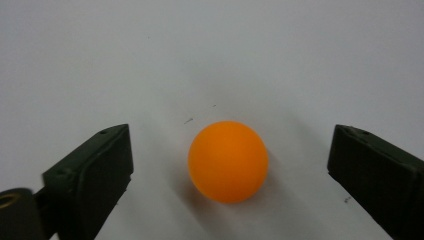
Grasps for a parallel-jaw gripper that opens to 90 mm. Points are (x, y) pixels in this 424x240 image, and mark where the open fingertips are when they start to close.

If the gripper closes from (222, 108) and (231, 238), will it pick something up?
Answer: Yes

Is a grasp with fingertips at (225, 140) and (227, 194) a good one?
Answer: No

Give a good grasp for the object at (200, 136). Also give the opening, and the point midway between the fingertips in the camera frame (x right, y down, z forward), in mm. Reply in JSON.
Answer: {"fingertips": [[175, 142], [277, 191]], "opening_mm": 61, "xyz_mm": [7, 25, 118]}

